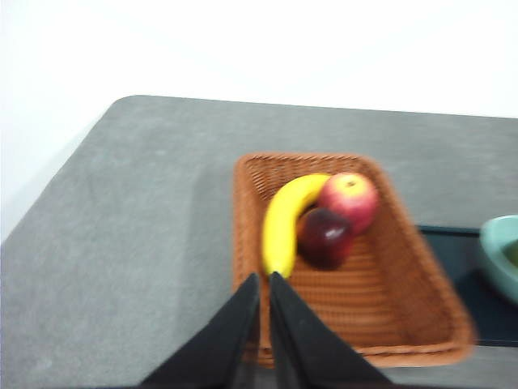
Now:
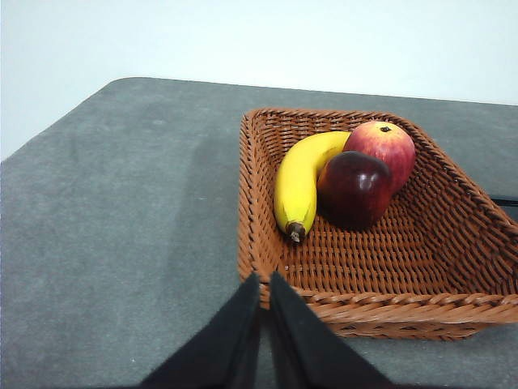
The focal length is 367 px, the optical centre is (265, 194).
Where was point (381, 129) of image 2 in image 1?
[347, 184]
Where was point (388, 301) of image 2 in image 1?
hidden
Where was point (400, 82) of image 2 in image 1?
[379, 97]
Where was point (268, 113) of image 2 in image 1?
[256, 159]
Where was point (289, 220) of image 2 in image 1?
[272, 270]
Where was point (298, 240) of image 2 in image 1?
hidden
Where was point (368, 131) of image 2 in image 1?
[336, 187]
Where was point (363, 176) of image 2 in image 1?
[331, 232]
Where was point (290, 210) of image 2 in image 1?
[273, 261]
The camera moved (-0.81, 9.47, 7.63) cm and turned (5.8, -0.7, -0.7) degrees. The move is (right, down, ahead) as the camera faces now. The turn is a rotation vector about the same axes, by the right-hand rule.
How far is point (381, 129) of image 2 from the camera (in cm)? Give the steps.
In image 1: (347, 184)
Lens distortion: small
Corrected for the turn = (347, 184) rotated by (-5.8, 0.7, 0.7) degrees = (352, 222)
Shift in y = 222 - 129 = 93 px
Pixels from centre = 222 - 194 = 28 px
Depth = (focal length · move down - pixels from centre · move ahead) / shift = (367 · 9.47 - 28 · 7.63) / 93 = (3475.49 - 213.64) / 93 = 3261.85 / 93 = 35.1 cm
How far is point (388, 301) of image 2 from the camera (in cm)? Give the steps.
In image 1: hidden, so can't triangulate
Depth by eye ≈ 19.5 cm
